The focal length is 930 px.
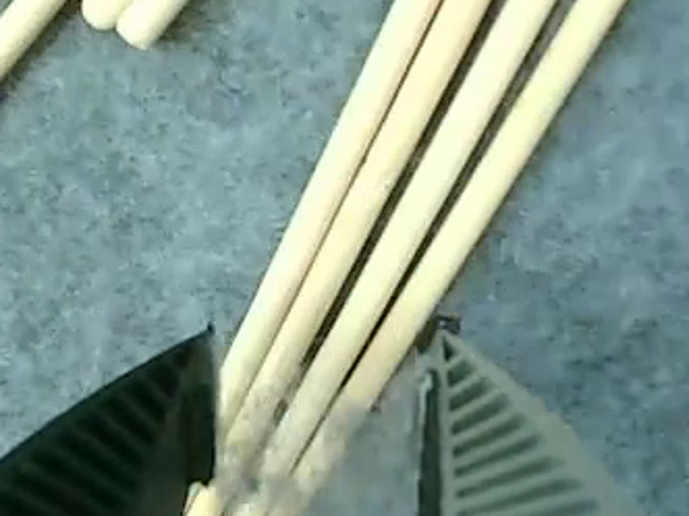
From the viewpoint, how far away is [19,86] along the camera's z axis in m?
0.132

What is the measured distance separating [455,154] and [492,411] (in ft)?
0.133

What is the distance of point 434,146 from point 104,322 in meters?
0.061

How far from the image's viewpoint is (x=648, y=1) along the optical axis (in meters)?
0.132

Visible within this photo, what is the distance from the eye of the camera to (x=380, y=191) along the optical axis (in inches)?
5.51

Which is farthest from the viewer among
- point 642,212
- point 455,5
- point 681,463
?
point 681,463

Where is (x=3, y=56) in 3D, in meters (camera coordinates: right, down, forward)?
(-0.048, -0.028, 0.126)

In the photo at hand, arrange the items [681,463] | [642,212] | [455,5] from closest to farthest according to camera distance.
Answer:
[455,5], [642,212], [681,463]

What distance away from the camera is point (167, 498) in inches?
4.47

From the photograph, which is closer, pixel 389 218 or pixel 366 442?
pixel 389 218

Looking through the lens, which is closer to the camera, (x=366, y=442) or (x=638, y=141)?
(x=638, y=141)

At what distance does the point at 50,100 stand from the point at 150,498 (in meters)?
0.062

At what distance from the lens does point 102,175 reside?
140 millimetres

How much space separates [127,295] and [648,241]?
0.082m

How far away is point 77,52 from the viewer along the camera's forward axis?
13.1 centimetres

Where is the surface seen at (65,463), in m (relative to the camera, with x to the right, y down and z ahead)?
(-0.031, 0.023, 0.103)

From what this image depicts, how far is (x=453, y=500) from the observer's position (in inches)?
3.93

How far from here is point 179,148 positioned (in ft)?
0.455

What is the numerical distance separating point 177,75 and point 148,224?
0.082 feet

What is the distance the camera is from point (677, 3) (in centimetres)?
13.3

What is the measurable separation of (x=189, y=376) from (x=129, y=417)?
0.013 meters

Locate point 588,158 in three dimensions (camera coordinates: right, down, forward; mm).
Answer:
(36, -15, 143)
